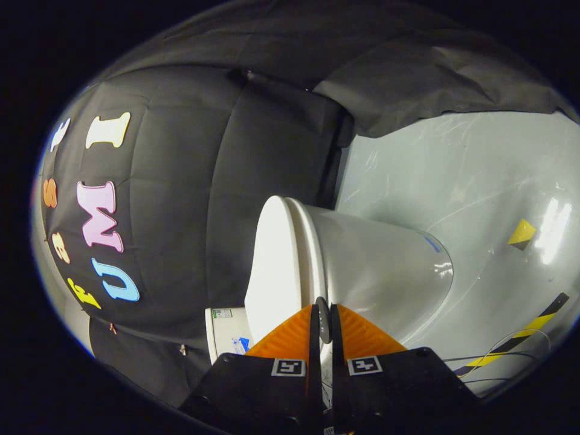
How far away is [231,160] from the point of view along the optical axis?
80.9 cm

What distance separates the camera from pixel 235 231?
36.88 inches

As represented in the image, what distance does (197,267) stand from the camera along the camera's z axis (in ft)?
2.975

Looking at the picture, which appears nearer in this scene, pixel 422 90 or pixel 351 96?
pixel 422 90

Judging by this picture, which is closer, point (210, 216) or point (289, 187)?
point (210, 216)

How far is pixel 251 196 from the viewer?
0.912 meters

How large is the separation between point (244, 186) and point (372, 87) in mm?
807

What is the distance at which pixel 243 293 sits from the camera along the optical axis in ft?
3.568

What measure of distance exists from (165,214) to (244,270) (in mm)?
553

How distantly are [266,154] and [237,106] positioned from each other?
31.6 cm

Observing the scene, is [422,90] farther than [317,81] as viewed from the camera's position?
No

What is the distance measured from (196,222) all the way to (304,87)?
0.954 meters

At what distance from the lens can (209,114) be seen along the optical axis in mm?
683

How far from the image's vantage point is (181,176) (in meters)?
0.735

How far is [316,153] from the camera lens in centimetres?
98.1

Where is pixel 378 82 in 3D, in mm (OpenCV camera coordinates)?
(350, -699, 584)

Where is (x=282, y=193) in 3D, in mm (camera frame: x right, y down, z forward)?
(-40, -140, 974)
